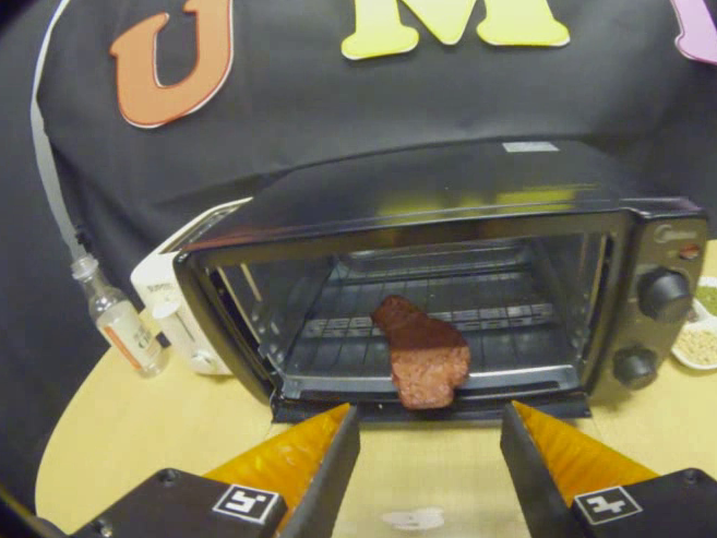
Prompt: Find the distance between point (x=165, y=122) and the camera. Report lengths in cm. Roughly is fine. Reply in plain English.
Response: 52 cm, roughly.

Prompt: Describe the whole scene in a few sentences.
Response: A black toaster oven with its door open sits on a light wooden table, with a brown piece of what looks like meat resting on its rack and sticking out at the front. To its left are a white toaster and a clear bottle, and at the right edge are dishes of small green and beige items. Behind everything is a black backdrop with large colorful letters, and two gripper fingers with orange inner surfaces reach in from the bottom.

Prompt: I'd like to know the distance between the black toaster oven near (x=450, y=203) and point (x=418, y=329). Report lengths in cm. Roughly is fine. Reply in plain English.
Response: Approximately 13 cm.

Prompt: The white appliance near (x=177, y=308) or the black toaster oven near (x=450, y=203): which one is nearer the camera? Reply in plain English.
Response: Closer: the black toaster oven

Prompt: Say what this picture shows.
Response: A robot gripper faces an open black toaster oven holding a brown, meat-like item, on a light wooden table in front of a black backdrop with colorful letters.

